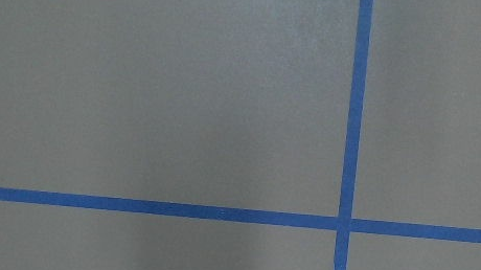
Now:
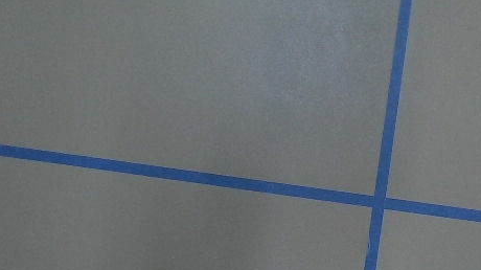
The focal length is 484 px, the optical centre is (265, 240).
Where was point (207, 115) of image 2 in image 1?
[147, 135]
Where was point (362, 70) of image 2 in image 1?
[319, 72]
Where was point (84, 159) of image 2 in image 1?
[16, 192]
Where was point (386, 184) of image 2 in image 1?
[351, 205]
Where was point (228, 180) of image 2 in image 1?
[175, 207]
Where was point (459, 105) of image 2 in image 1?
[432, 106]
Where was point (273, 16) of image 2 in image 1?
[214, 14]
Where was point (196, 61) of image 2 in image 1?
[130, 72]
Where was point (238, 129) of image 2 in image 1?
[183, 148]
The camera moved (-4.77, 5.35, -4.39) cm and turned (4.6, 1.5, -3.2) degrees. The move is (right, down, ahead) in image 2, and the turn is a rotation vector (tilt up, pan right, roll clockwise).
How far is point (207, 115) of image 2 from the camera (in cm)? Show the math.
Match in image 1: (147, 135)
Lens distortion: small
Corrected for the turn = (147, 135) rotated by (-4.6, -1.5, 3.2) degrees = (140, 168)
Disparity in x = 140 - 207 = -67 px
Pixels from centre = 140 - 265 = -125 px
Depth = (focal length * move right - pixels from centre * move ahead) / disparity = (484 * (-4.77) - (-125) * (-4.39)) / (-67) = (-2308.68 - 548.75) / (-67) = -2857.43 / (-67) = 42.6 cm
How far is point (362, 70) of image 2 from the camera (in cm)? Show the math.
Match in image 1: (319, 72)
Lens distortion: small
Corrected for the turn = (319, 72) rotated by (-4.6, -1.5, 3.2) degrees = (313, 118)
Disparity in x = 313 - 362 = -49 px
Pixels from centre = 313 - 265 = 48 px
Depth = (focal length * move right - pixels from centre * move ahead) / disparity = (484 * (-4.77) - 48 * (-4.39)) / (-49) = (-2308.68 - (-210.72)) / (-49) = -2097.96 / (-49) = 42.8 cm
